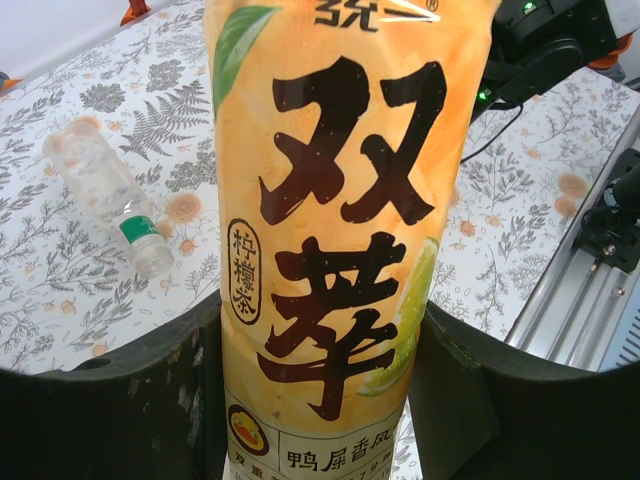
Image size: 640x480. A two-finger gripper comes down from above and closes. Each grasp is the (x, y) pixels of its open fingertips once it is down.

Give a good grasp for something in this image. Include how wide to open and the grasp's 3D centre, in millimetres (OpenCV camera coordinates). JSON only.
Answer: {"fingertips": [[79, 221], [147, 184]], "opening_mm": 86, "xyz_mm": [-238, -45, 460]}

